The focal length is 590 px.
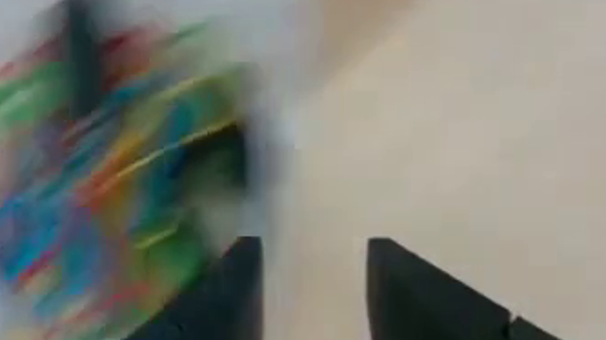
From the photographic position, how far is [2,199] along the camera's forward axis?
0.811ft

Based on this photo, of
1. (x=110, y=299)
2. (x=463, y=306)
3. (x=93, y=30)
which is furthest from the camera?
(x=93, y=30)

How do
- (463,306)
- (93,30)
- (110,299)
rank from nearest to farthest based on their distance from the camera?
(463,306) → (110,299) → (93,30)

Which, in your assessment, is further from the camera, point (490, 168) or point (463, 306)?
point (490, 168)

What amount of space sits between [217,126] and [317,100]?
0.046m

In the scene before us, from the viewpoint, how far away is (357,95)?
248mm

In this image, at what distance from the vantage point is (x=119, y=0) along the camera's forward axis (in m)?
0.259

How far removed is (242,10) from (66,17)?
0.081 metres

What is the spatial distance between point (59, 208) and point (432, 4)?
0.177m

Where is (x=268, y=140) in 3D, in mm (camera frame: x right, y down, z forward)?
(-15, -12, 248)

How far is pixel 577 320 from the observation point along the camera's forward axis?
9.18 inches

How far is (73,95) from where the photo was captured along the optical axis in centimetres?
24.5

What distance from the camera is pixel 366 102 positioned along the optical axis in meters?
0.248

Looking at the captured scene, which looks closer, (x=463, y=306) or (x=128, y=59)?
(x=463, y=306)

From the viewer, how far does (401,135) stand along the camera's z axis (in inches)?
9.66

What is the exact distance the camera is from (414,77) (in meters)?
0.248

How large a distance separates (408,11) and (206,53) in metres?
0.087

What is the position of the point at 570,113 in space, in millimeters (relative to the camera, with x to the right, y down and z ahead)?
(104, -22, 243)

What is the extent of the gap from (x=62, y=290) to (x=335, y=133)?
0.131 meters

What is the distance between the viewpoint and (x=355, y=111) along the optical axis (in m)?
0.248

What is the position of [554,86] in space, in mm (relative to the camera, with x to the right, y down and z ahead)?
(99, -33, 244)

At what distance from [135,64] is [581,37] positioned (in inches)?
7.24
